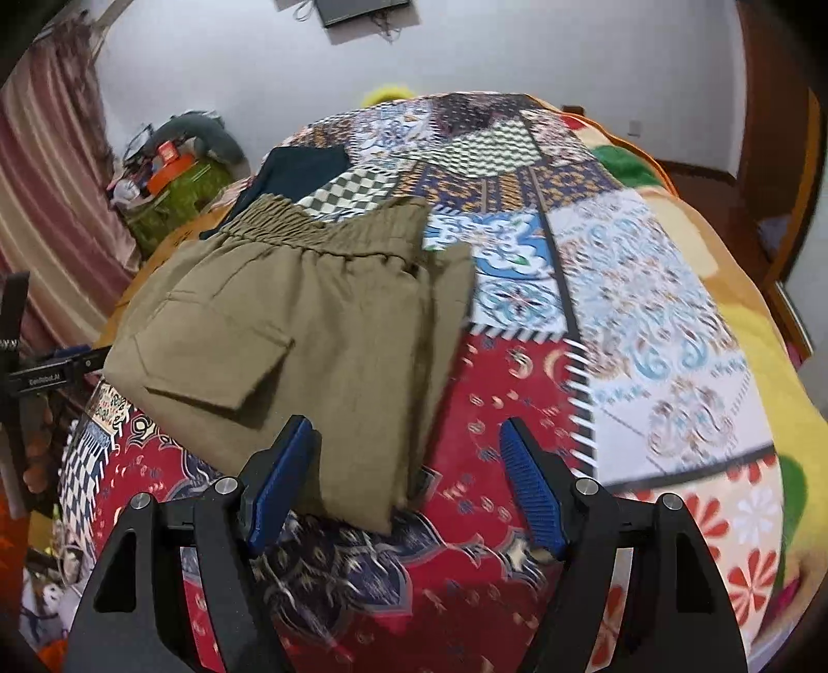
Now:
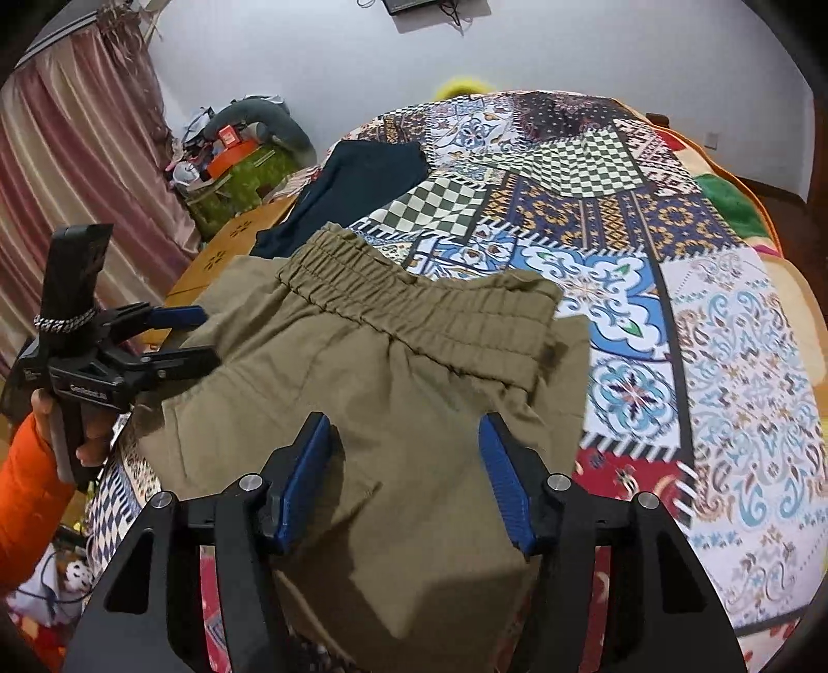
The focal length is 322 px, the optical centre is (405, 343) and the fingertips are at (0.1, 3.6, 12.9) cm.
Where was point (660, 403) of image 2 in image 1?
[545, 305]
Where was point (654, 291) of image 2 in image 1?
[541, 233]
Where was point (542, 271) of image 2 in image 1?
[441, 229]
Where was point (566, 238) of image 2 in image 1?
[466, 207]
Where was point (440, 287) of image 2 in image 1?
[343, 223]
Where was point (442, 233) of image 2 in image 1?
[358, 210]
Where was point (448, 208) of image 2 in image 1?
[364, 192]
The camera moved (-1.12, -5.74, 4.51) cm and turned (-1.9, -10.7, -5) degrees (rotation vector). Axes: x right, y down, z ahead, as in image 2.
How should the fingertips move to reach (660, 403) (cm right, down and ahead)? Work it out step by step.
Match in image 1: (545, 305)
Lens distortion: too large to triangulate
Estimated depth ≈ 13.9 cm
Right of the camera ≈ 14.7 cm
Down from the camera ≈ 3.4 cm
From the fingertips = (right, down, depth) - fingertips = (14.7, 3.4, 13.9) - (0.1, 3.6, 12.9) = (14.6, -0.2, 1.0) cm
Would the fingertips close on that exact spot? no
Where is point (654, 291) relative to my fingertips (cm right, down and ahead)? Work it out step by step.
Match in image 1: (541, 233)
Lens distortion: significant, but it mostly cancels in the depth
Without the rotation = (541, 233) rotated by (1.9, 10.7, 5) degrees = (632, 225)
Shift in y = 225 - 291 = -66 px
Pixels from centre = 225 - 343 = -118 px
Depth = (focal length × move down - pixels from centre × move ahead) / shift = (322 × (-5.74) - (-118) × 4.51) / (-66) = (-1848.28 - (-532.18)) / (-66) = -1316.1 / (-66) = 19.9 cm
Right of the camera ≈ 20.1 cm
Down from the camera ≈ -4.2 cm
From the fingertips = (right, down, depth) - fingertips = (20.1, -4.2, 19.9) - (0.1, 3.6, 12.9) = (20.0, -7.8, 7.0) cm
Would the fingertips close on that exact spot? no
